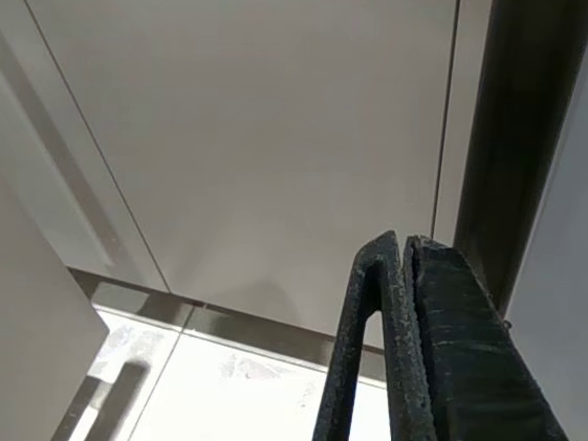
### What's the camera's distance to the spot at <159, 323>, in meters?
0.960 m.

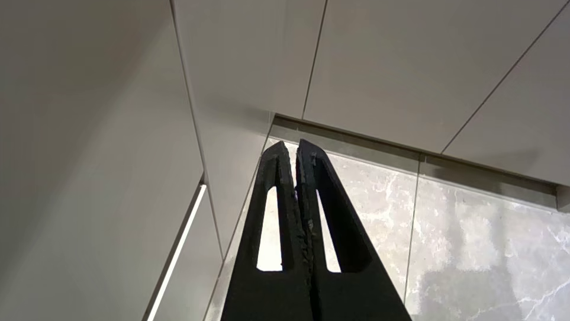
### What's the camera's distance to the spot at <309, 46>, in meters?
0.716 m.

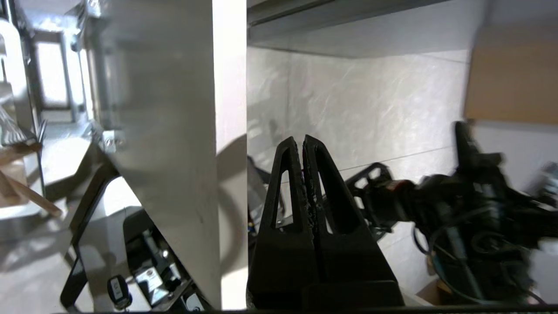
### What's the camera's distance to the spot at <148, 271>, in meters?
0.640 m.

